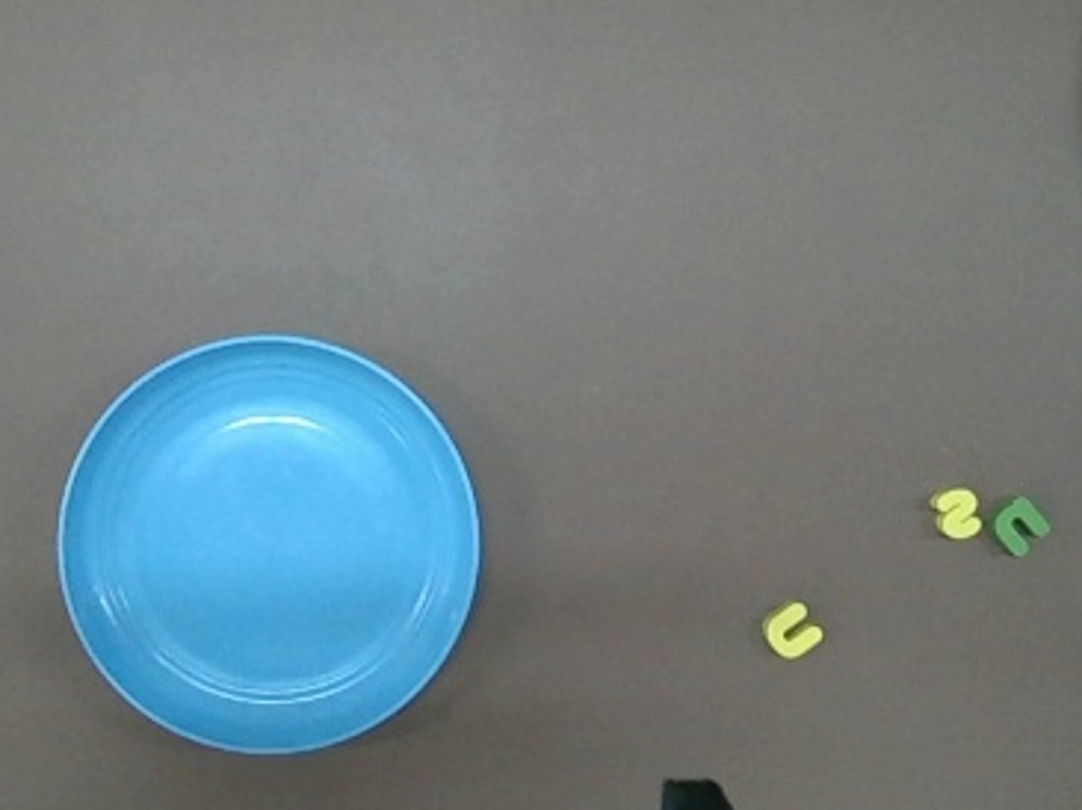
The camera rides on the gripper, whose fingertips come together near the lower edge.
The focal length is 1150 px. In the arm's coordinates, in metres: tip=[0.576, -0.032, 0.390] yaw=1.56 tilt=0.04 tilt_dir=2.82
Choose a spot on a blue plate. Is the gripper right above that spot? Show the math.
Blue plate: at (267, 506)
Going straight down, the gripper lands at: (369, 462)
Error right in the image: about -0.050 m
Error up in the image: about -0.021 m
Image right, in the arm's axes = (cos(yaw), sin(yaw)) = (cos(1.56), sin(1.56)) = (0.011, 1.000)
Image up, in the arm's axes = (-sin(yaw), cos(yaw)) = (-1.000, 0.011)
Move = error right * image right + error up * image up = -0.050 * (0.011, 1.000) + (-0.021) * (-1.000, 0.011) = (0.020, -0.050) m
Target = tip + move = (0.576, -0.032) + (0.020, -0.050) = (0.596, -0.082) m
Length of the move = sqrt(0.020^2 + (-0.050)^2) = 0.054 m
Lined up (within 0.02 m)? 0.054 >= 0.02, so no
